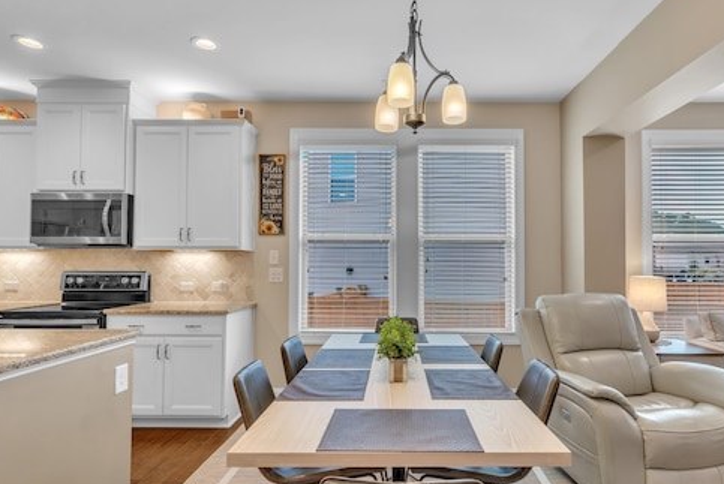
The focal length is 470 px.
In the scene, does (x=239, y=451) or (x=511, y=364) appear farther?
(x=511, y=364)

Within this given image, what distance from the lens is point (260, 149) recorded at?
4.42 m

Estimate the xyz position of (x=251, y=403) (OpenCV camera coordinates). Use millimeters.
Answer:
(-433, 642, 1899)

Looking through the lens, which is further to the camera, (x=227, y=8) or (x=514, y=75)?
(x=514, y=75)

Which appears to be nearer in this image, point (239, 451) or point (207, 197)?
point (239, 451)

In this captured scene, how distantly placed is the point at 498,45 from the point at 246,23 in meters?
1.63

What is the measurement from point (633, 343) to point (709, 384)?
50cm

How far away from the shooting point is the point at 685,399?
2531 millimetres

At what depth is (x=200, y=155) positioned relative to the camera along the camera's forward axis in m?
4.10

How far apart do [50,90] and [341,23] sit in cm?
264

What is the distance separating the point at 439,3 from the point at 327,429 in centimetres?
235

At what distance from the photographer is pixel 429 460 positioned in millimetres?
1250

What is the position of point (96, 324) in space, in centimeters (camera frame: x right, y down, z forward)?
(-195, 62, 367)

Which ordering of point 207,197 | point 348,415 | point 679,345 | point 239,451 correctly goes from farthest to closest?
point 207,197, point 679,345, point 348,415, point 239,451

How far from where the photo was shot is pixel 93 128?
13.4 feet

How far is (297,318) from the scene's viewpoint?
169 inches

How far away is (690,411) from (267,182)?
11.7ft

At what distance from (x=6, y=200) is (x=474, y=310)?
4.09m

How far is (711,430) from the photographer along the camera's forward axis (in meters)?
2.09

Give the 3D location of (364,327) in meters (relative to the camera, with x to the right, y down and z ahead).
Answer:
(0.04, 0.78, 4.31)

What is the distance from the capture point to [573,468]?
2440 millimetres

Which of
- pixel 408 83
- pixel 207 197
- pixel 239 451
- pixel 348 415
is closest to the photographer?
pixel 239 451

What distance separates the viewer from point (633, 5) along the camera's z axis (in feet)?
8.53
